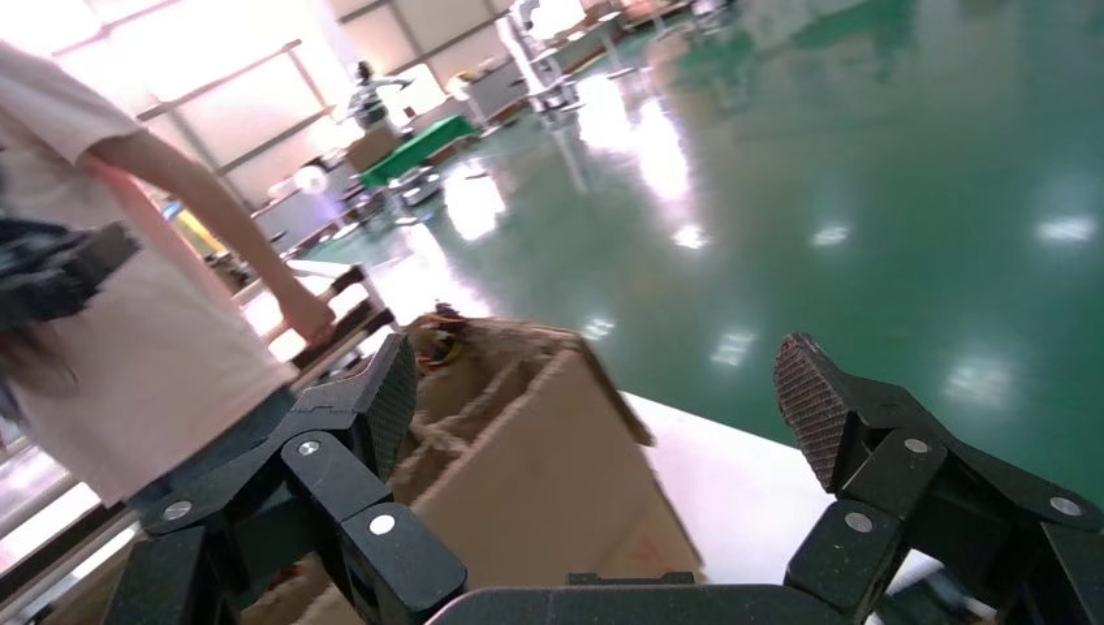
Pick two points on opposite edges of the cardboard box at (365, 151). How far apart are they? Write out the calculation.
Real size ≈ 54.5 cm
Edge pixels: (350, 163), (393, 132)
Apparent size = √((393 - 350)² + (163 - 132)²) = 53 px
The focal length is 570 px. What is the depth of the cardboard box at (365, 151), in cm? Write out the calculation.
Distance = focal length × real size / apparent size = 570 × 54.5 / 53 = 586.1 cm
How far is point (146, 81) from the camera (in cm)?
572.3
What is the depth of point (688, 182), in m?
3.36
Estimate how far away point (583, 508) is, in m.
0.39
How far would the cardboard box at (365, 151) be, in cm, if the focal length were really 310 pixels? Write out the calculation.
Distance = focal length × real size / apparent size = 310 × 54.5 / 53 = 318.8 cm
